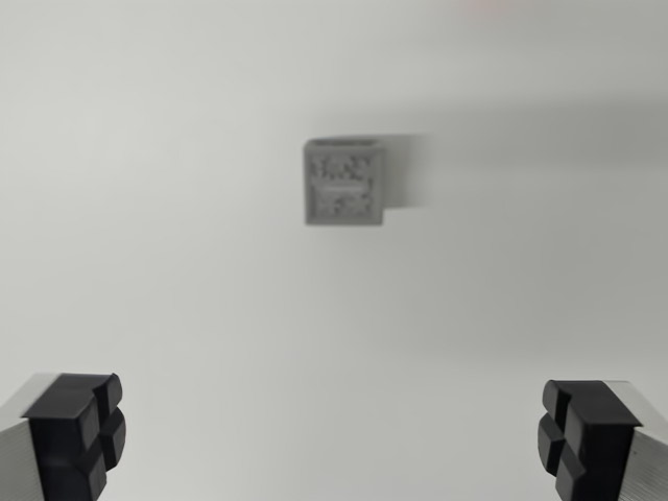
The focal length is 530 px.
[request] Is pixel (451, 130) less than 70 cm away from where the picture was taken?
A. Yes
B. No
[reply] A. Yes
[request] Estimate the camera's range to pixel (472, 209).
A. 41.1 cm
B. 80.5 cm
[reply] A. 41.1 cm
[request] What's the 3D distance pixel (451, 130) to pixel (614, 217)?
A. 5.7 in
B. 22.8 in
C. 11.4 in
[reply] A. 5.7 in
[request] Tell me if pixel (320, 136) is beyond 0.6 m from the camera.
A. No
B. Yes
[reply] A. No
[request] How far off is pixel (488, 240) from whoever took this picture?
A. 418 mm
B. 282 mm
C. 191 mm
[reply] A. 418 mm
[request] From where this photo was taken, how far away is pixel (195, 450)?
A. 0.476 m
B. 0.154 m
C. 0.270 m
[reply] A. 0.476 m
